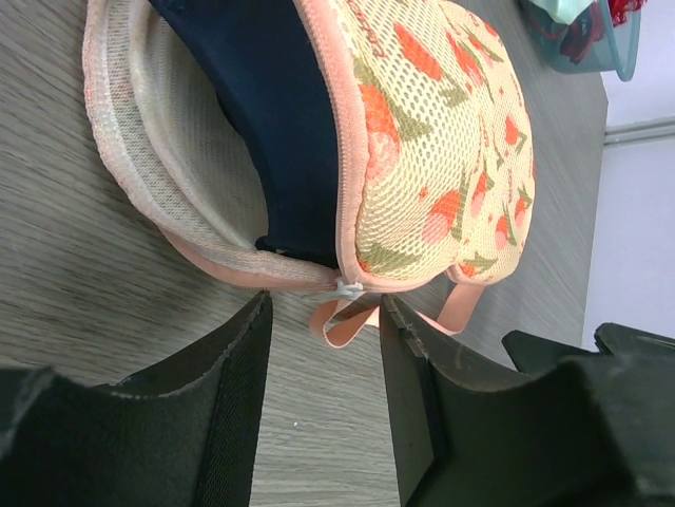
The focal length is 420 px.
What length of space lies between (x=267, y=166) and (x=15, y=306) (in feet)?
0.285

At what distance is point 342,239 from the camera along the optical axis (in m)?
0.119

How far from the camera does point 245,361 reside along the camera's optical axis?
0.346ft

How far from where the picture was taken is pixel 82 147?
136 millimetres

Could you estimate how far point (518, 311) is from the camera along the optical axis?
0.422 metres

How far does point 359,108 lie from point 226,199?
59 mm

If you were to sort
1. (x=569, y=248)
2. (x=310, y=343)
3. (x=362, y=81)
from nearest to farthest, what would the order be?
(x=362, y=81), (x=310, y=343), (x=569, y=248)

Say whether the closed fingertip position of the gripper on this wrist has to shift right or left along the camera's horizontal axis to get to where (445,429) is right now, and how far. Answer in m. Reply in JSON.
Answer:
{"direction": "right", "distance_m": 0.022}

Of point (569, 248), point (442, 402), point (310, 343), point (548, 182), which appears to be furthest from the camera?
point (569, 248)

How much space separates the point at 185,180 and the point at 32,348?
0.229 ft

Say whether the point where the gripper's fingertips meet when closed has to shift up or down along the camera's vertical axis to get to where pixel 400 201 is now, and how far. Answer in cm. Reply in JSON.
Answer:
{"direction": "up", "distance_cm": 3.5}

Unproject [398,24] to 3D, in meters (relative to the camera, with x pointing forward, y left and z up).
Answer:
(0.133, -0.019, 0.074)

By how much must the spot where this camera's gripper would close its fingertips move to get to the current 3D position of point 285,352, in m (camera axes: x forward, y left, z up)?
(0.051, 0.022, -0.028)

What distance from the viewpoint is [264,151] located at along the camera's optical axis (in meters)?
0.128

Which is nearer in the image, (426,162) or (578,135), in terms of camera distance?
(426,162)

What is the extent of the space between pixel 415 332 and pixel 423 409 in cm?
2.5

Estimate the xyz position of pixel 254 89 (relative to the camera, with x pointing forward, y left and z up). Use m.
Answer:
(0.124, 0.025, 0.050)

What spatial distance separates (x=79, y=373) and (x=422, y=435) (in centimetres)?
11.4

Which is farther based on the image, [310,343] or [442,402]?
[310,343]

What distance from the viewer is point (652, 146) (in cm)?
76.8

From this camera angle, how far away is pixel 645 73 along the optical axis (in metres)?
0.675

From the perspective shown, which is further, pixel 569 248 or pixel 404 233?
pixel 569 248

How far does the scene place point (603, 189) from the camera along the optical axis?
79.1 centimetres

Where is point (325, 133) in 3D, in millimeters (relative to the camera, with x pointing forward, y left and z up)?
(126, 4, 37)

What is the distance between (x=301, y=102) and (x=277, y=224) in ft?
0.125

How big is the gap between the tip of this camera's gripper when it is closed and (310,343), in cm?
6.9

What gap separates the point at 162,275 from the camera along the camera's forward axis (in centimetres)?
15.6
